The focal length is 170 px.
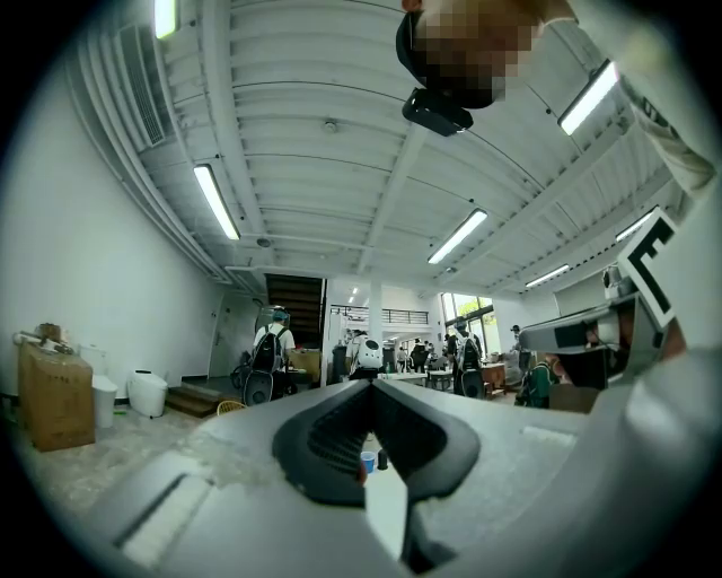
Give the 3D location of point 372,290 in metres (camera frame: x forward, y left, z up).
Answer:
(3.479, -0.115, 0.047)

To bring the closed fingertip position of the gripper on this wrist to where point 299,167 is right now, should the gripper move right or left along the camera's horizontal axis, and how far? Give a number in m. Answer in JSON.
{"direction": "left", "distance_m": 0.748}

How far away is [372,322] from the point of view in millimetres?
3246

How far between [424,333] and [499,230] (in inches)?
169.20

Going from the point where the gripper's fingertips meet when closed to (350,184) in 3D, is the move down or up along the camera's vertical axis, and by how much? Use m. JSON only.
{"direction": "up", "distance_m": 1.323}

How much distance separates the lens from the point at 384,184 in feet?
5.88

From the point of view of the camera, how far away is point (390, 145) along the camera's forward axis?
1.36 meters

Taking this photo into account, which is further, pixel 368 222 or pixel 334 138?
pixel 368 222

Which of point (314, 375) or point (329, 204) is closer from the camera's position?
point (329, 204)

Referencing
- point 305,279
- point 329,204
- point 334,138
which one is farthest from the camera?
point 305,279

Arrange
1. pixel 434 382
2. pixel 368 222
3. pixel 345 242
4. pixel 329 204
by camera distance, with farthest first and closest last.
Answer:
pixel 434 382
pixel 345 242
pixel 368 222
pixel 329 204

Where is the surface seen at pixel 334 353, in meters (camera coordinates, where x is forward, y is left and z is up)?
(3.188, 0.638, -1.187)

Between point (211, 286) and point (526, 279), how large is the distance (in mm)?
7708

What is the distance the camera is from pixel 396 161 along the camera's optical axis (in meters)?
1.49

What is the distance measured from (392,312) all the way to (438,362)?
2.41 metres

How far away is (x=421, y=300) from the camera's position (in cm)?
614.8

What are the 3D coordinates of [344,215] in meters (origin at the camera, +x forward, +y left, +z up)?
(2.249, 0.315, 1.090)

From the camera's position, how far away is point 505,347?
4943mm

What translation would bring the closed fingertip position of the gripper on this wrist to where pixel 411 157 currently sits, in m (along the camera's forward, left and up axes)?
(1.204, -0.398, 1.312)

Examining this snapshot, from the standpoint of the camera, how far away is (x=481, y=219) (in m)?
1.77

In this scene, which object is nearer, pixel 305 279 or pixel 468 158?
pixel 468 158

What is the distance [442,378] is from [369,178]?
11.648 ft

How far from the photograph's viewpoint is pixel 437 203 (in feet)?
6.59

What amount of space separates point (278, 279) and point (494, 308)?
714.8 cm

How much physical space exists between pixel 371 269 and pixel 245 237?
248.6cm

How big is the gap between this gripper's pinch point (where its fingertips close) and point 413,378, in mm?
3085

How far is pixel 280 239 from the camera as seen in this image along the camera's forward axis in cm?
266.9
